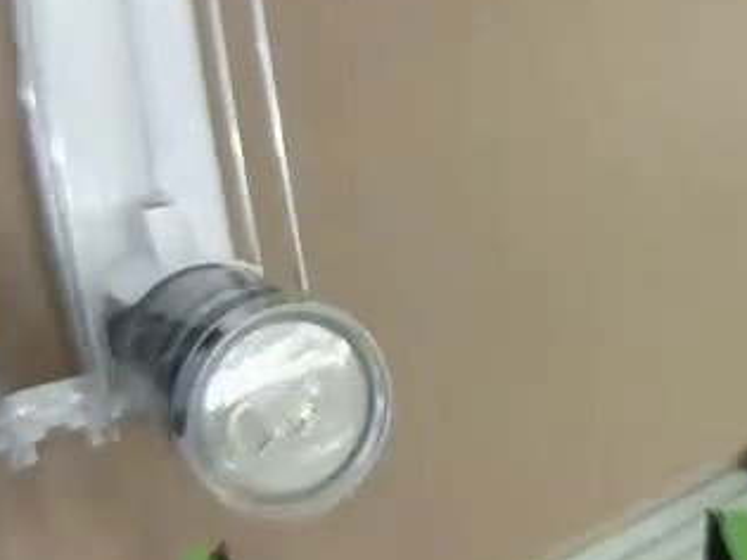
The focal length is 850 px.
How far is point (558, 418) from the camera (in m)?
0.447
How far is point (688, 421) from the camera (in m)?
0.503
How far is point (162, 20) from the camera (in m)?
0.311
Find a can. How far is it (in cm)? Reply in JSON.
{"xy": [269, 383], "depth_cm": 20.6}
